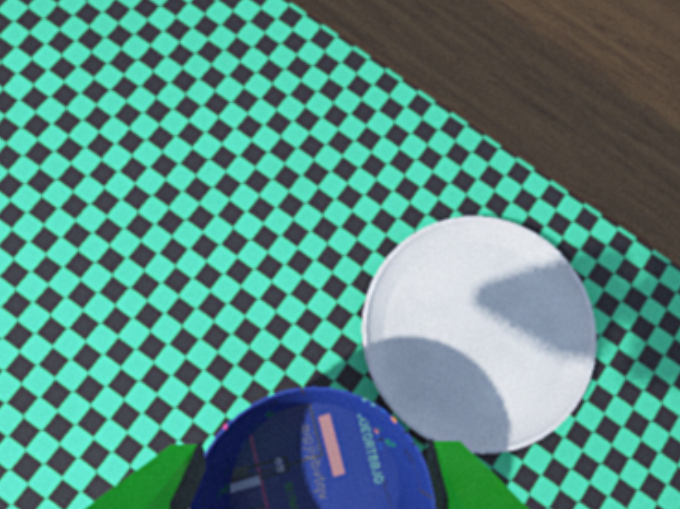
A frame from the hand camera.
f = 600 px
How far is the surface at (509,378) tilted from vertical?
90 deg

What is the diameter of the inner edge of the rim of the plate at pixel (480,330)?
14 centimetres

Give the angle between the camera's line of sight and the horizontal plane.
76 deg

